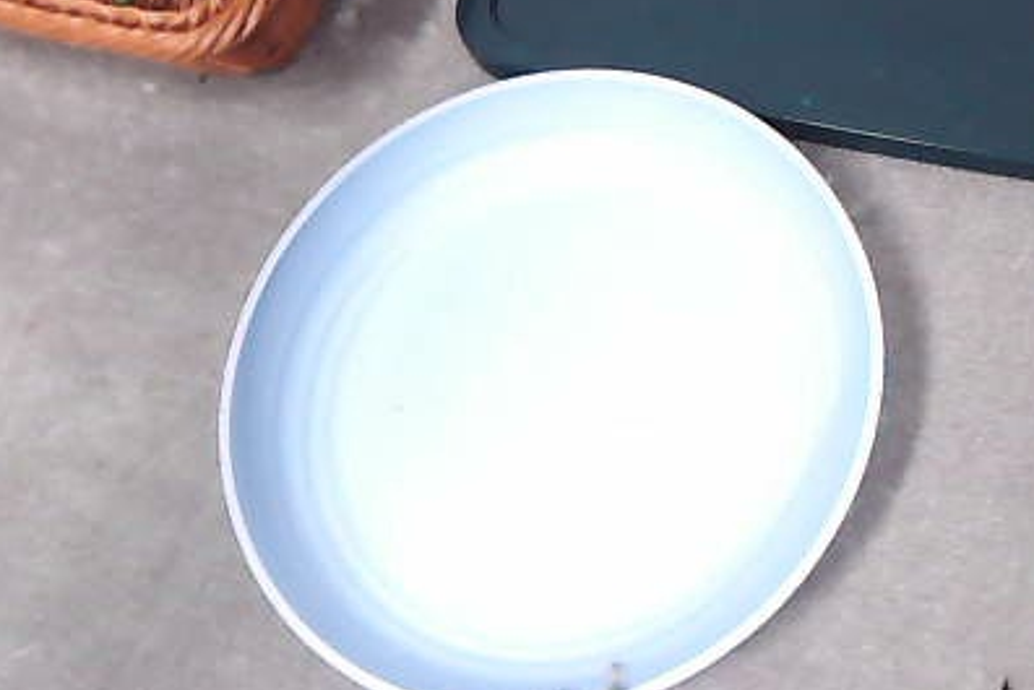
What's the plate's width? 19.7 centimeters
